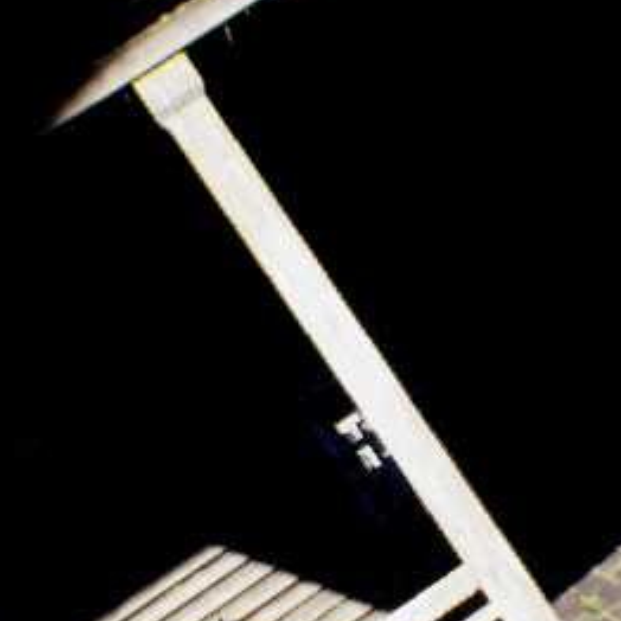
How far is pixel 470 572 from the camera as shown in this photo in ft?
10.00

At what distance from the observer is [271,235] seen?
10.9 ft

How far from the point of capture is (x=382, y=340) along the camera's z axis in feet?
27.0

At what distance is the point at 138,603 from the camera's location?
25.9 feet

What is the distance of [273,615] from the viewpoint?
777 cm

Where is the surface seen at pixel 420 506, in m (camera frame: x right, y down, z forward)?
(1.21, 2.15, 7.87)

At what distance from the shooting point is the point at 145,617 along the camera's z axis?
7.87 metres

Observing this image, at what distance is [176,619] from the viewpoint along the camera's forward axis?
7.83 m

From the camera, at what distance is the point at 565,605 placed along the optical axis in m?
4.91

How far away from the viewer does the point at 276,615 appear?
7.77 meters

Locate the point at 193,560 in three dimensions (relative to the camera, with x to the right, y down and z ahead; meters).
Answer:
(-1.22, 2.71, 7.93)
